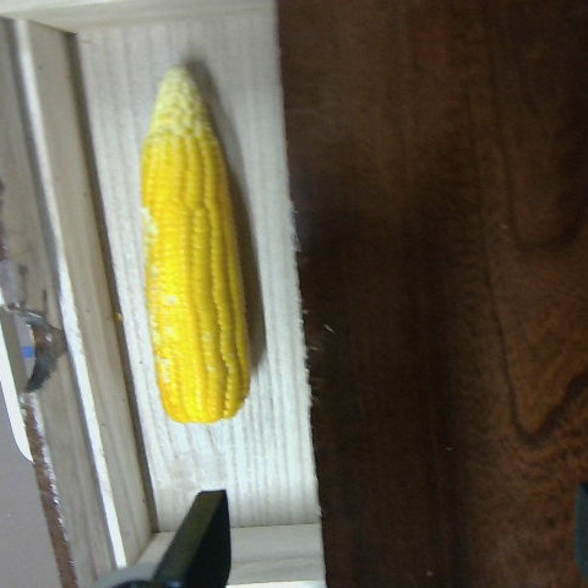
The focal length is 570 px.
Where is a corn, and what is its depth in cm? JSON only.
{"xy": [194, 275], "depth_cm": 28.2}
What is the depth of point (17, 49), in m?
0.27
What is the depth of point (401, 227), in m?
0.23
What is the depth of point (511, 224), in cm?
23.1
